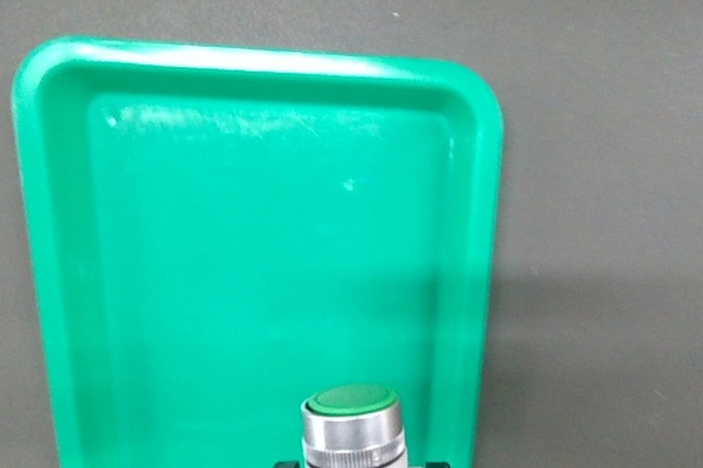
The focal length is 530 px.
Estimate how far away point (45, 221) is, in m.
0.295
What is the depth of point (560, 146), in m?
0.327
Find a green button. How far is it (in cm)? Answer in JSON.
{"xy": [354, 398], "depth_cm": 15.0}
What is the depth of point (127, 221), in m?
0.324
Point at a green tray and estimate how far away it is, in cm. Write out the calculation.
Location: (260, 225)
Opposite edges: (37, 294), (487, 301)
Apparent size = sqrt((487 - 37)^2 + (301 - 294)^2) = 450 px
Physical size ≈ 26.3 cm
Distance = focal length * physical size / apparent size = 530 * 26.3 / 450 = 31.0 cm
